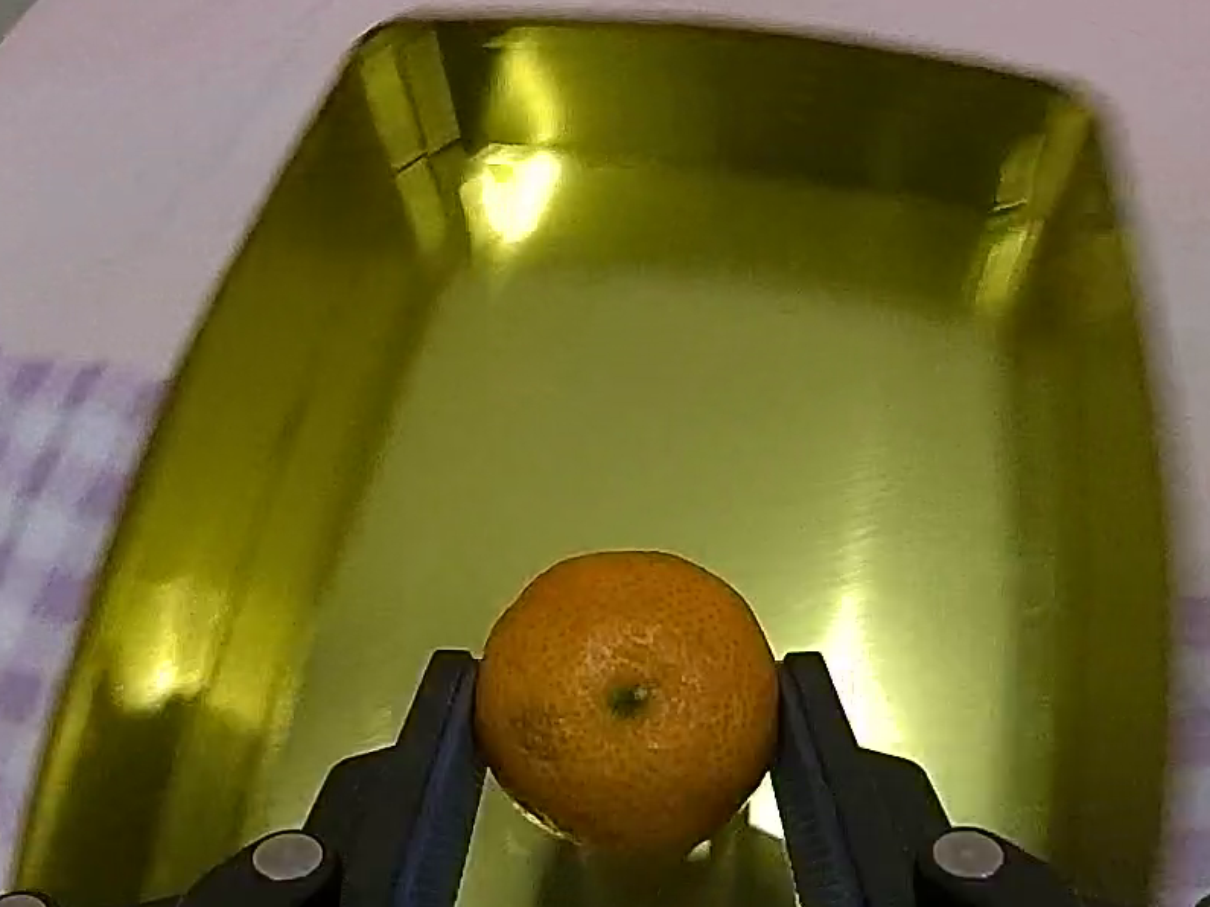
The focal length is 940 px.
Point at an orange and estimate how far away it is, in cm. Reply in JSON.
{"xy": [630, 684], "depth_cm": 10.1}
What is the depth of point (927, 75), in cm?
19.1
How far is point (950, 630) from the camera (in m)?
0.176
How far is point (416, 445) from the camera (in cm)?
20.2
